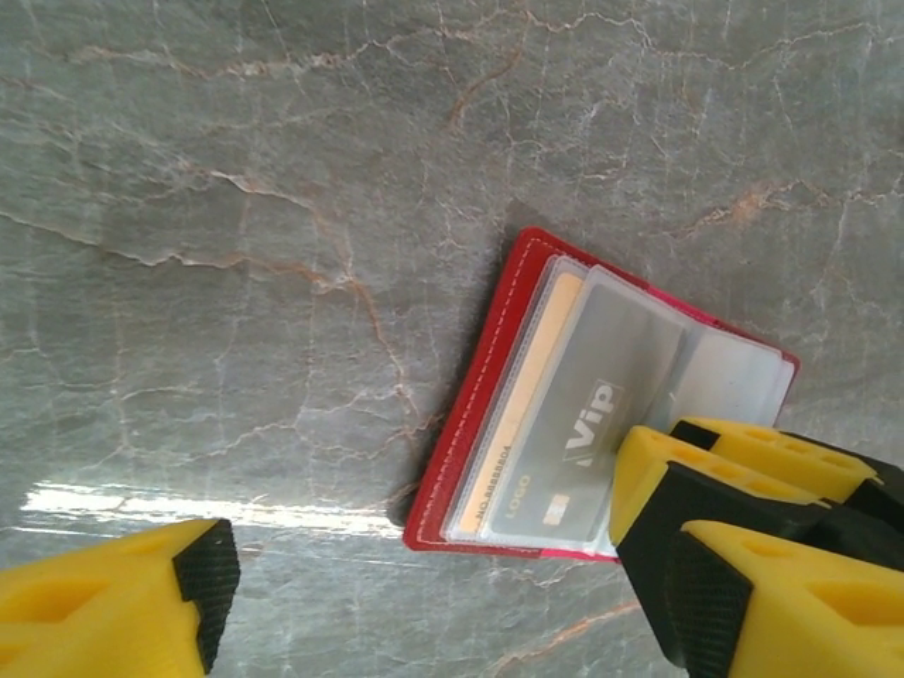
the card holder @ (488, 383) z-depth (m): 0.166
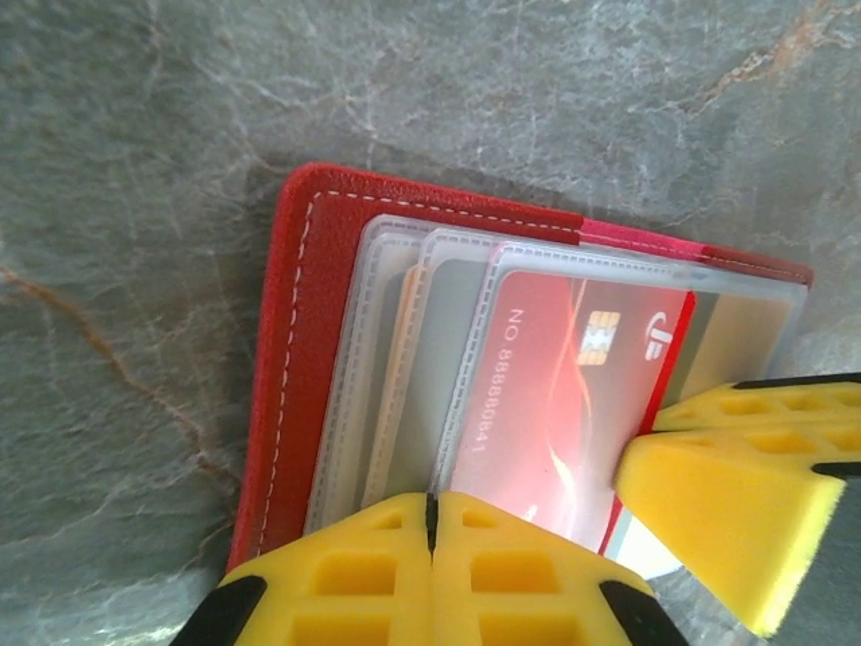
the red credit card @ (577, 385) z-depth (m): 0.105
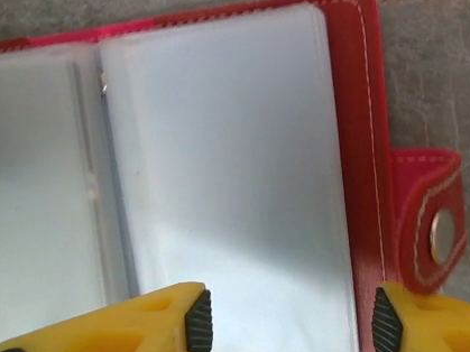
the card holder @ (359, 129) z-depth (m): 0.107
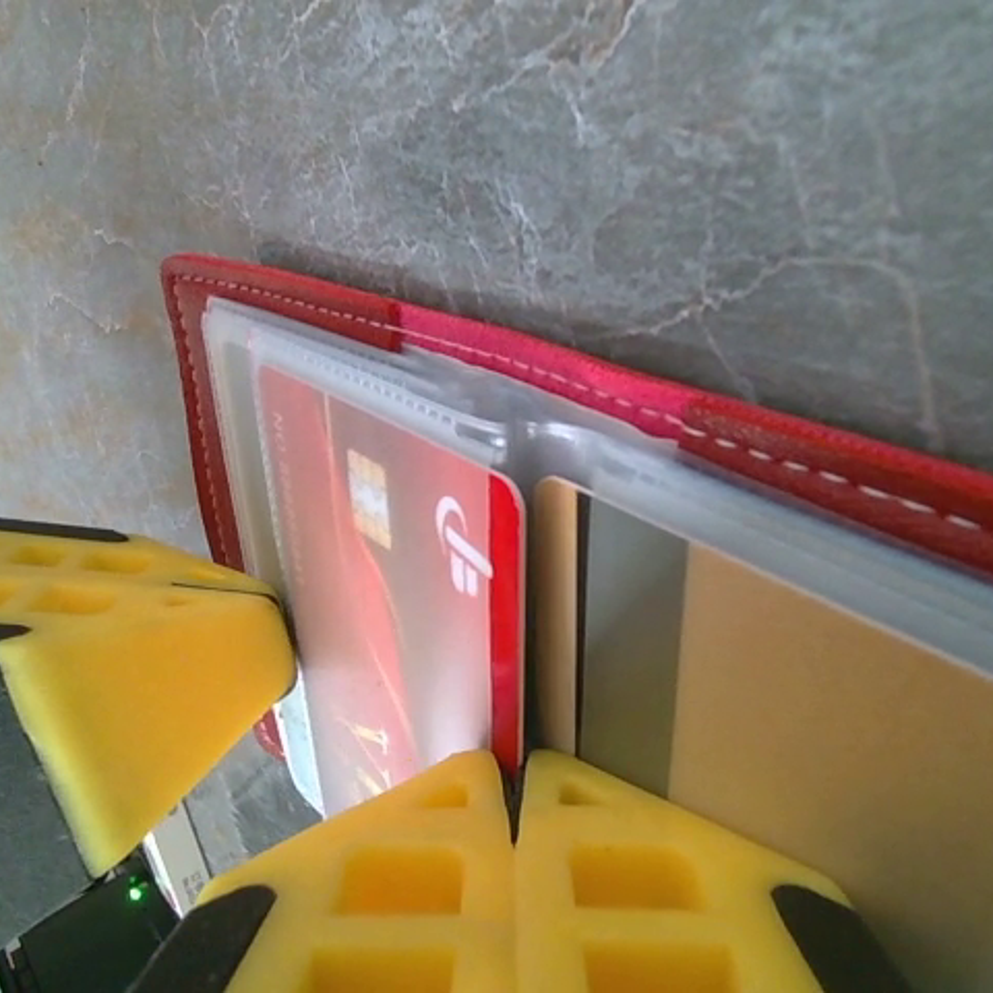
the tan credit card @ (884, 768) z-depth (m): 0.059
